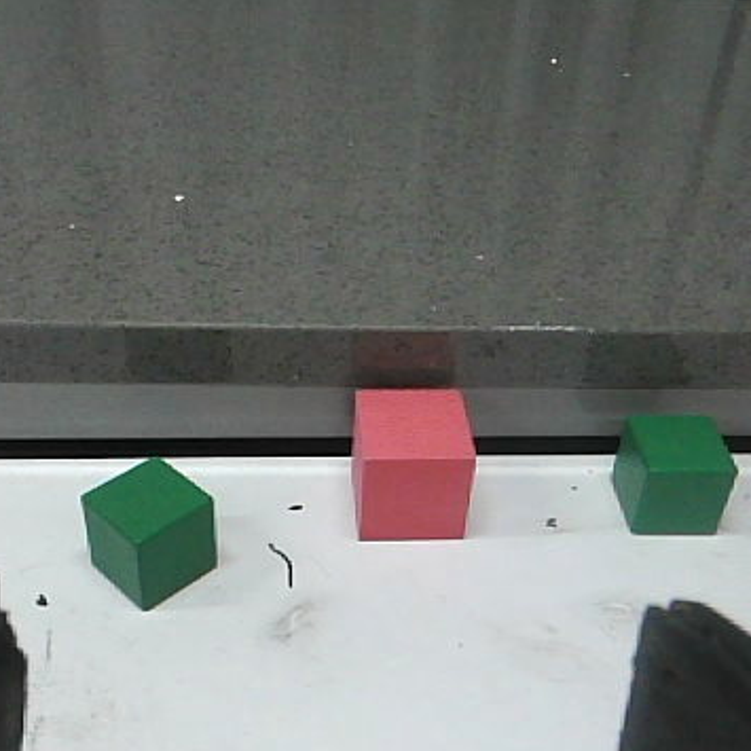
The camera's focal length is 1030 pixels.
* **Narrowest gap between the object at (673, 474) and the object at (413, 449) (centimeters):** 9 centimetres
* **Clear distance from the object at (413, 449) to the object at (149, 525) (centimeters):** 8 centimetres
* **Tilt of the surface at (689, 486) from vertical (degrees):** 0°
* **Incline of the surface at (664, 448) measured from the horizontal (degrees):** 3°
